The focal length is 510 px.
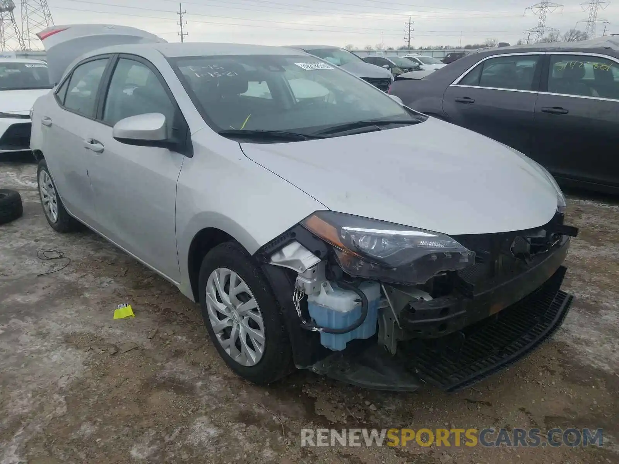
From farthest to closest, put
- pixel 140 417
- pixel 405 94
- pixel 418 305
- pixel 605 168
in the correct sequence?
pixel 405 94
pixel 605 168
pixel 140 417
pixel 418 305

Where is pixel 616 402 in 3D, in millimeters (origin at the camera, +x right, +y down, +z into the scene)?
(1449, 806, 2418)

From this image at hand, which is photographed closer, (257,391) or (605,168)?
(257,391)

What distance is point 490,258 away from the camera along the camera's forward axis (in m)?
2.13

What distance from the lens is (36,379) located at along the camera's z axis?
2.62 meters

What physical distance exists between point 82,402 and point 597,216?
15.2 ft

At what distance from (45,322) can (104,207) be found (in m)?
0.82

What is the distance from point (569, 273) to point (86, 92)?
3758 mm

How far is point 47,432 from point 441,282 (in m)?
1.83

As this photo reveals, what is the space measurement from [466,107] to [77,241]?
4244mm

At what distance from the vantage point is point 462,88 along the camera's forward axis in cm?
580

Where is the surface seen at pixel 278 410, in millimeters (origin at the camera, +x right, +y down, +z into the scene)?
(-145, 832, 2383)

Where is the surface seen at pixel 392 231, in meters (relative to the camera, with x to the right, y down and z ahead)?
(0.32, 0.00, 1.99)

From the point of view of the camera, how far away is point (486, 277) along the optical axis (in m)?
2.13

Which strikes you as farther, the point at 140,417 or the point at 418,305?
the point at 140,417

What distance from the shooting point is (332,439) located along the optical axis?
2215 millimetres

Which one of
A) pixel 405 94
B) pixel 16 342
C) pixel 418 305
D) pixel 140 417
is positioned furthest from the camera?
pixel 405 94

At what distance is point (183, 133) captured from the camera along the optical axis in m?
2.62

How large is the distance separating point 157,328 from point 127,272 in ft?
3.08

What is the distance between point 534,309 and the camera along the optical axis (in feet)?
8.26

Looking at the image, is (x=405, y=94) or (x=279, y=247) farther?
(x=405, y=94)

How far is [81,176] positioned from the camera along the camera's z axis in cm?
365

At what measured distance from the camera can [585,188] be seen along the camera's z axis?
5.12 meters
